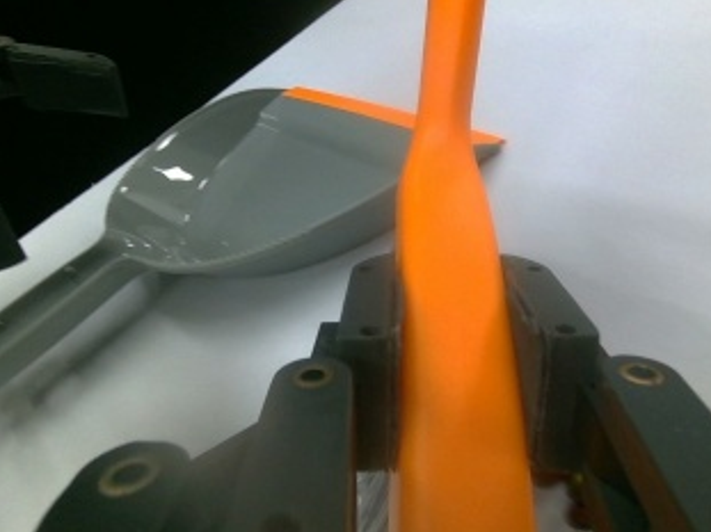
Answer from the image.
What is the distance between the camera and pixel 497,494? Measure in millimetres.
Close to 68 mm.
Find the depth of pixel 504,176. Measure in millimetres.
Depth: 204 mm.
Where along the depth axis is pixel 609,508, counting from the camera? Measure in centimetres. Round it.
Around 6 cm.
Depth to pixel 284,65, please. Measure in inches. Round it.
Approximately 15 in.
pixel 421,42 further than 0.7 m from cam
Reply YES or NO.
NO
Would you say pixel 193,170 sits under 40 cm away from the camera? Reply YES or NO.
YES
